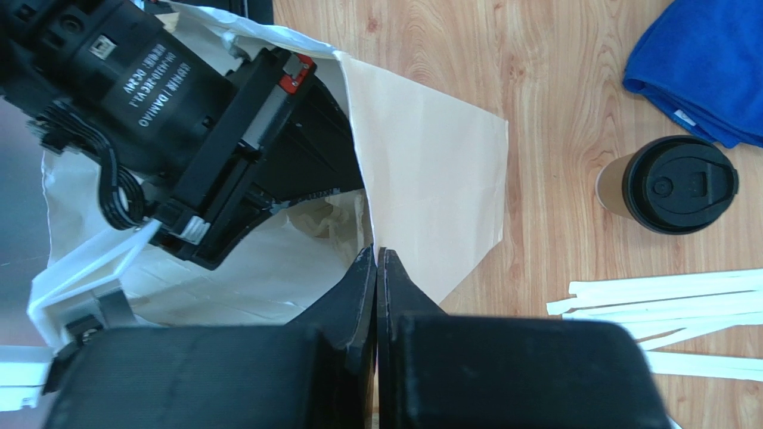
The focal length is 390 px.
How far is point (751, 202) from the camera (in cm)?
42.1
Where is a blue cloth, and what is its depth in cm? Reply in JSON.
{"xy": [695, 61], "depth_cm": 38.4}
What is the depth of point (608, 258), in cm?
43.7
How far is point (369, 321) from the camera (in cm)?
8.6
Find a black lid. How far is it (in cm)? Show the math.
Location: (679, 177)
Endpoints: (643, 147), (712, 222)
Span in pixels = √((712 − 643)² + (222 − 147)²) = 102 px
True span ≈ 8.4 cm
Distance from the camera = focal length × true span / span in pixels = 390 × 8.4 / 102 = 32.1 cm
